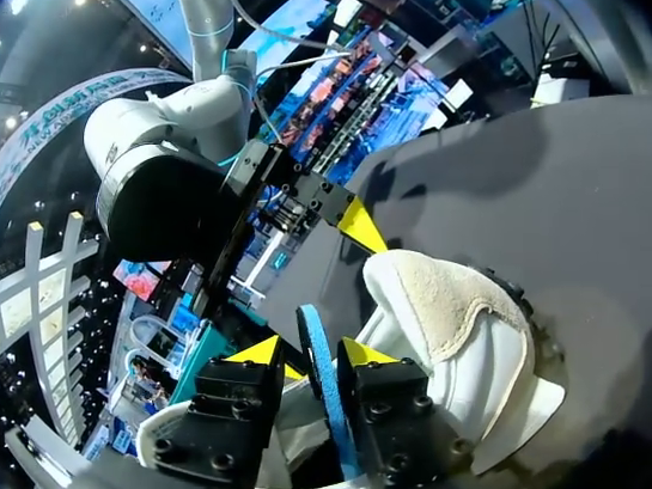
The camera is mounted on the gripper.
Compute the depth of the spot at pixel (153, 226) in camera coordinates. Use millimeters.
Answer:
Looks like 119 millimeters.
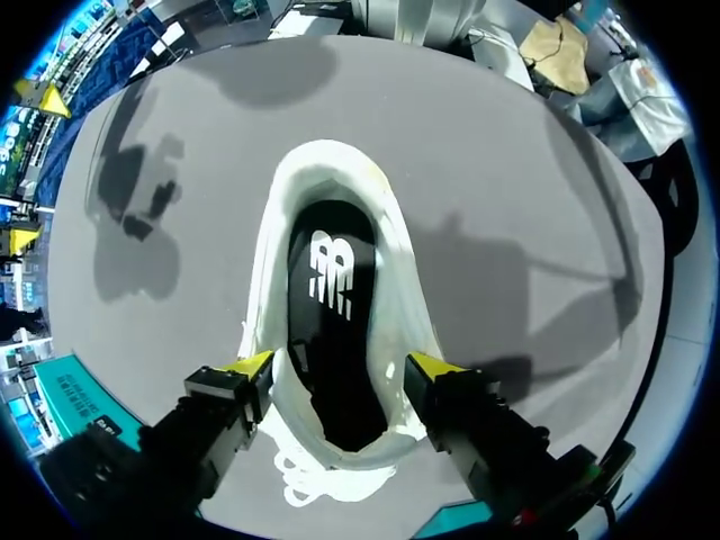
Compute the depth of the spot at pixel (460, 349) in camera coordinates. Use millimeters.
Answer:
Looks like 196 millimeters.
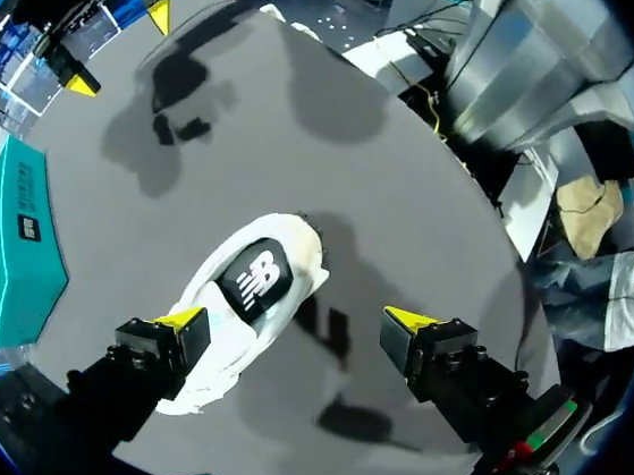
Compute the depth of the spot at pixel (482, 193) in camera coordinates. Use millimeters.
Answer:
Looks like 294 millimeters.
